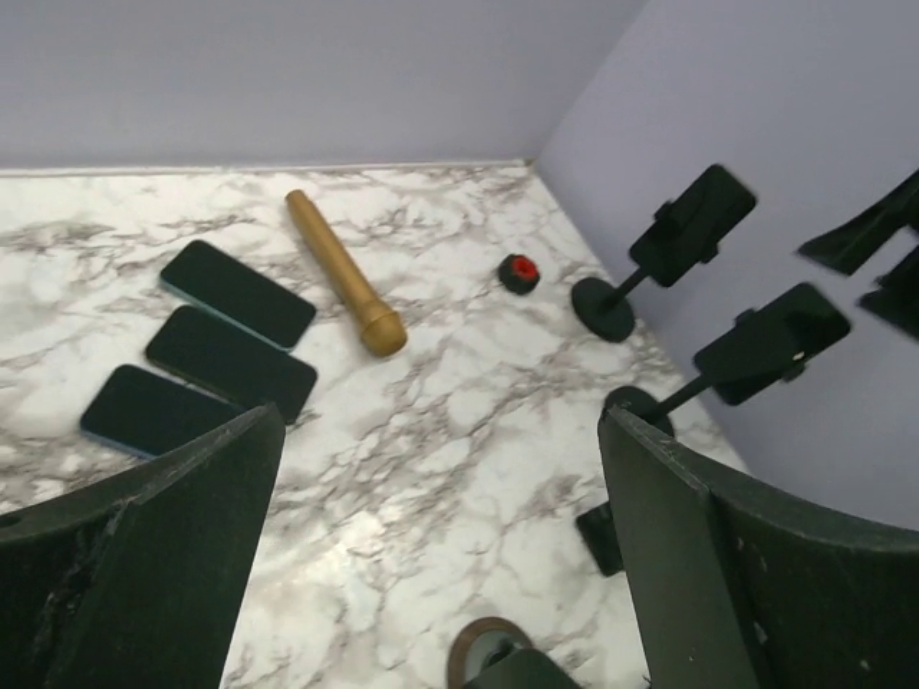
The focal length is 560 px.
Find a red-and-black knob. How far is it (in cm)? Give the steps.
Pixel: (519, 273)
Opposite edges: (504, 259), (533, 289)
Size in pixels = √((533 - 504)² + (289 - 259)²) = 42 px
Physical size ≈ 5.7 cm
Distance = focal length · physical size / size in pixels = 560 · 5.7 / 42 = 76.0 cm
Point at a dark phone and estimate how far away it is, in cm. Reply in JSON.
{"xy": [145, 415], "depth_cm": 46.6}
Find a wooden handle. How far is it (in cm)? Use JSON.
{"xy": [381, 329], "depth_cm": 58.7}
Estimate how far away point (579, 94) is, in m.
0.92
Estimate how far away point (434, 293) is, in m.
0.71
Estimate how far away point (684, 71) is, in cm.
79.6
